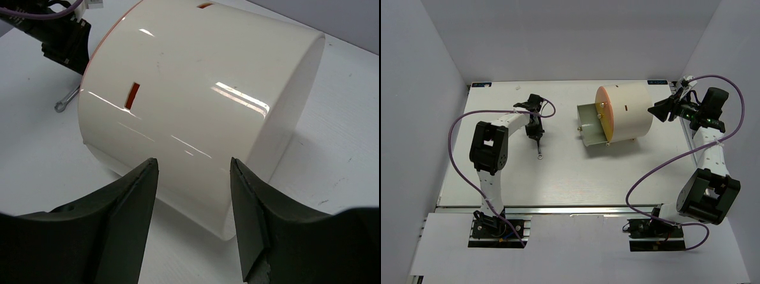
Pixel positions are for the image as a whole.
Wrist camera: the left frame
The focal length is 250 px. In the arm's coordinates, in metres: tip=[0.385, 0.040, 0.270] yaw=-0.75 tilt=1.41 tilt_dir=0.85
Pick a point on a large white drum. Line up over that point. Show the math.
Large white drum: at (204, 88)
Going straight down, the gripper lands at: (206, 189)
Offset right in the image ≈ 0.004 m
Offset up in the image ≈ 0.065 m
Image right, in the arm's axes = (cos(yaw), sin(yaw)) = (cos(-0.75), sin(-0.75)) = (0.732, -0.682)
Image up, in the arm's axes = (-sin(yaw), cos(yaw)) = (0.682, 0.732)
Move = offset right · image right + offset up · image up = 0.004 · (0.732, -0.682) + 0.065 · (0.682, 0.732) = (0.047, 0.045) m
Goal = tip + move = (0.385, 0.040) + (0.047, 0.045) = (0.432, 0.085) m
Length of the move = √(0.047² + 0.045²) = 0.065 m
Lined up before moving (within 0.02 m)? 0.065 ≥ 0.02, so no
